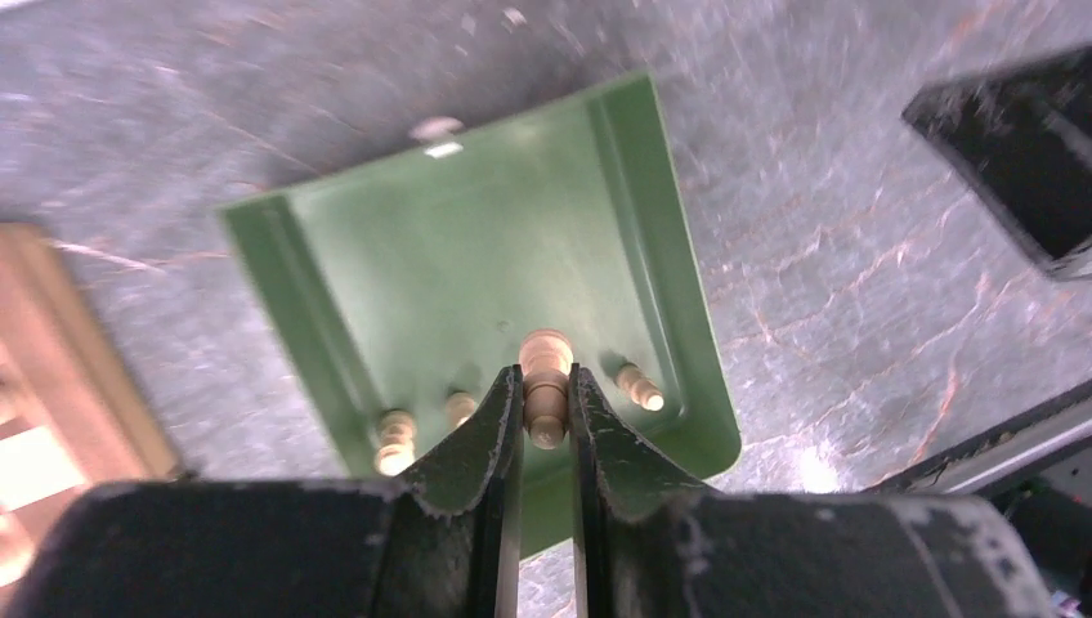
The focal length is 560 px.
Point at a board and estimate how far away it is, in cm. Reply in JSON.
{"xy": [52, 388], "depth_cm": 23.8}
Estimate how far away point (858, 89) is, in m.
0.33
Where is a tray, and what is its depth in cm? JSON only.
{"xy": [489, 258], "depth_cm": 29.4}
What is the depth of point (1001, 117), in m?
0.16
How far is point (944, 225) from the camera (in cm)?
35.9
